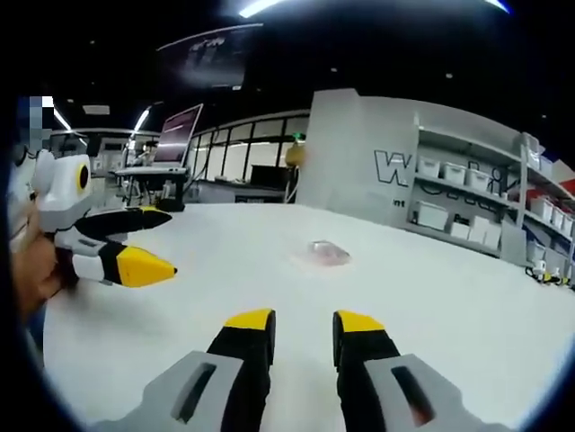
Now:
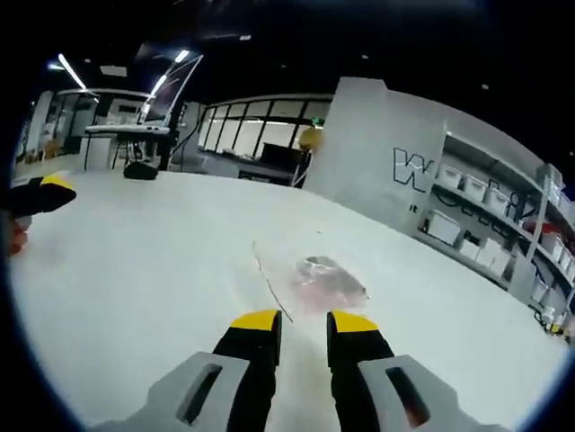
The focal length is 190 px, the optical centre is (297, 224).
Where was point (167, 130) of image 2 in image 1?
[184, 169]
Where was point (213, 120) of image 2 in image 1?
[198, 148]
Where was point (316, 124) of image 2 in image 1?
[298, 139]
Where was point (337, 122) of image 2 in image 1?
[317, 135]
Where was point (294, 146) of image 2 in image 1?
[280, 164]
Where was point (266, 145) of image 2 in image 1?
[254, 167]
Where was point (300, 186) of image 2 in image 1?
[293, 201]
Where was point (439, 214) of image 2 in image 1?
[426, 204]
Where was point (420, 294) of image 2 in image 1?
[394, 259]
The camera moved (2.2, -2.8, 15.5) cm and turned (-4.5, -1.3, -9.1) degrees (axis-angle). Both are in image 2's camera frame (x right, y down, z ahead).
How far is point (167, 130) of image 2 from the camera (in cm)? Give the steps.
Match in image 1: (184, 169)
Lens distortion: too large to triangulate
Depth ~ 38.7 cm
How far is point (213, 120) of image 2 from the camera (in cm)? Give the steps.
Match in image 1: (198, 148)
Lens distortion: too large to triangulate
Depth ~ 464.8 cm
